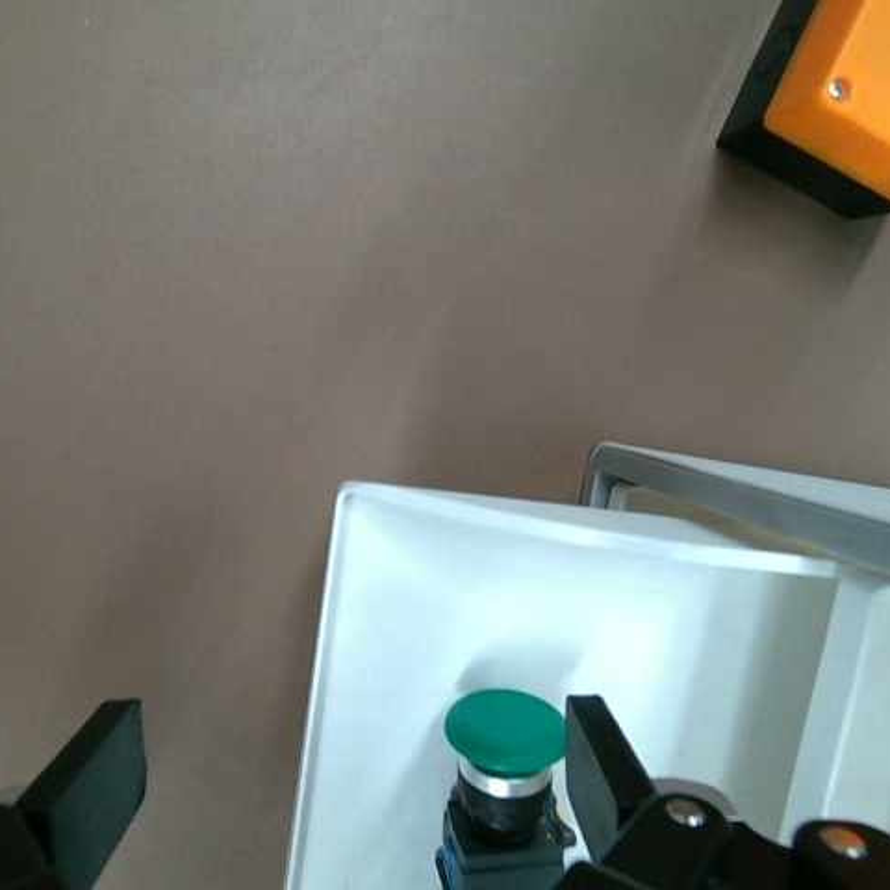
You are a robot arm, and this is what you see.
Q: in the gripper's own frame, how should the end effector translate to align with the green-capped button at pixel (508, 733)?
Right 0.044 metres, down 0.032 metres.
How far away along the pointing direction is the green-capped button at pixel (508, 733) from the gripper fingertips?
0.048 metres.
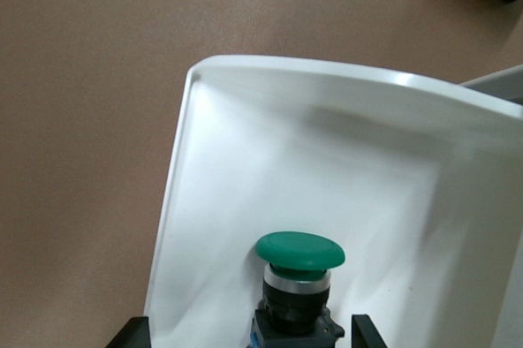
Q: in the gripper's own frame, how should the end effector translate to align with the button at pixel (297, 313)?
Right 0.020 metres, up 0.015 metres.
